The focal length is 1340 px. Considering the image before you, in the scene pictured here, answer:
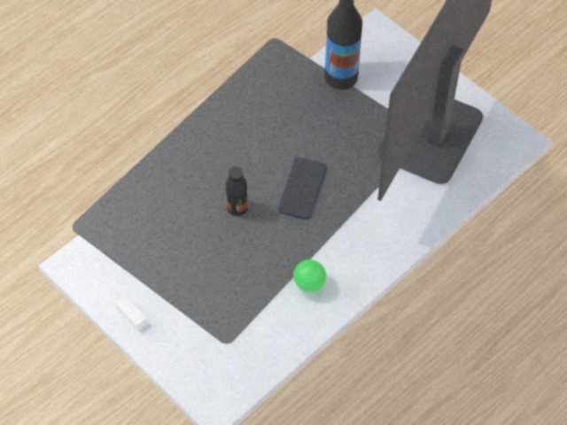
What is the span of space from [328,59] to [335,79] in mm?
54

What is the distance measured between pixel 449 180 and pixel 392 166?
25.7cm

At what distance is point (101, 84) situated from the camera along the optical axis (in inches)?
151.43

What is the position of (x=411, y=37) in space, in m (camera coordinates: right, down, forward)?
(0.292, -0.399, 3.059)

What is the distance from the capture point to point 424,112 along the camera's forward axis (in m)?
2.71

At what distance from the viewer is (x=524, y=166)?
2871 mm

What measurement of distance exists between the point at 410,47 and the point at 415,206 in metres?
0.43

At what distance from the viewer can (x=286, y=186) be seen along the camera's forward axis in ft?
9.27

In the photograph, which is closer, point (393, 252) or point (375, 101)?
point (393, 252)

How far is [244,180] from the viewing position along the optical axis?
8.907 ft

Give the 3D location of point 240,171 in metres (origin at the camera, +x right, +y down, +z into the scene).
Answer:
(-0.086, -0.083, 2.697)

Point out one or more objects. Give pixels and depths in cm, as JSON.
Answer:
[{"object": "phone", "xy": [302, 188], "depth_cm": 282.3}, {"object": "ball", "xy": [310, 276], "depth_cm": 264.9}]

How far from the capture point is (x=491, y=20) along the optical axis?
3.98 meters

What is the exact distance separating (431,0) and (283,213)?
4.773 feet

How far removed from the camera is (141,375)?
11.000 ft

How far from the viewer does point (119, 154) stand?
3715mm

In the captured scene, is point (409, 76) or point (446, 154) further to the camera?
point (446, 154)

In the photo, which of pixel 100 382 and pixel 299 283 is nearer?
pixel 299 283
